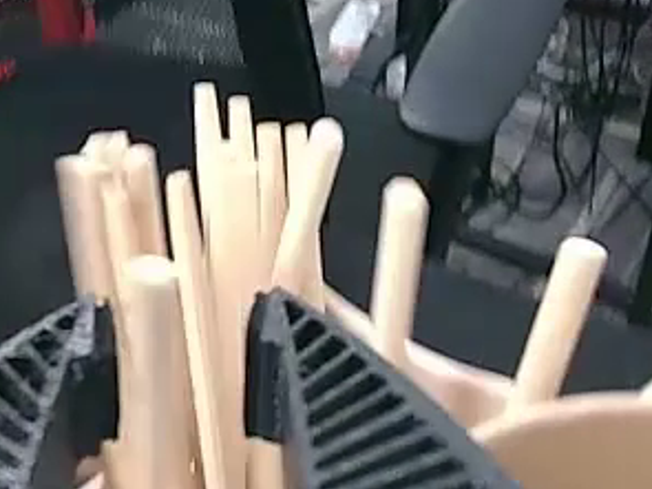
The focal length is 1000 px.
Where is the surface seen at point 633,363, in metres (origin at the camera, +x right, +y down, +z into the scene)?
(0.110, 0.042, 0.391)

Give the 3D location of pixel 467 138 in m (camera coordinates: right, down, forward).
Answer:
(0.088, -0.067, 0.640)

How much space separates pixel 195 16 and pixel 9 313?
6.51 inches

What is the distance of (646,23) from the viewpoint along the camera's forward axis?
1.731 m

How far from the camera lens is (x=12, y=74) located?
544 mm

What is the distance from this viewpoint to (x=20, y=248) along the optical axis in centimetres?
43.5

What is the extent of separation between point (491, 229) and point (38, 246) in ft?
3.891

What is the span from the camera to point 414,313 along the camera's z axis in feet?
1.340

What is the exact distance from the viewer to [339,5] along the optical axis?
7.065 feet

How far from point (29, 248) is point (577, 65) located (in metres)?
1.544

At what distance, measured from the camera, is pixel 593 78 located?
5.966 ft

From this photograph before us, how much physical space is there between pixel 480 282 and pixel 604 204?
1.243m

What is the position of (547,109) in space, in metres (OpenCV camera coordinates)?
(0.380, -0.236, 1.794)

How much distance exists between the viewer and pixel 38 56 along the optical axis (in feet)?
1.725

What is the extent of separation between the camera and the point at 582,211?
1.596 metres

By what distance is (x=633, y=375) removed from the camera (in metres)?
0.387
